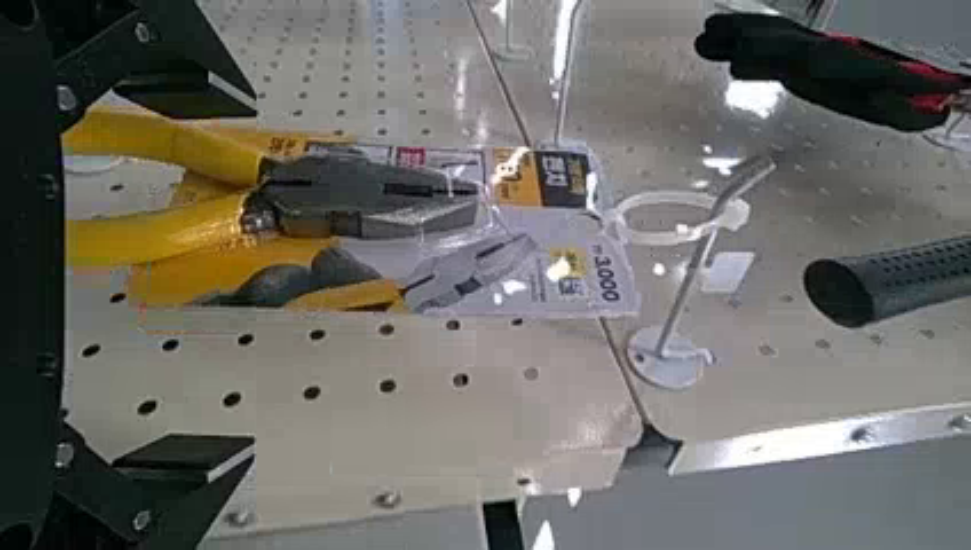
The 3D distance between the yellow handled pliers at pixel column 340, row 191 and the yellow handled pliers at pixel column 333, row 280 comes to 1in.
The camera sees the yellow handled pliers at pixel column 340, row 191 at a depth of 5in.
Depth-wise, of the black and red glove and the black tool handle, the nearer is the black tool handle.
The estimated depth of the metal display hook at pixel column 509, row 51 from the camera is 18in.
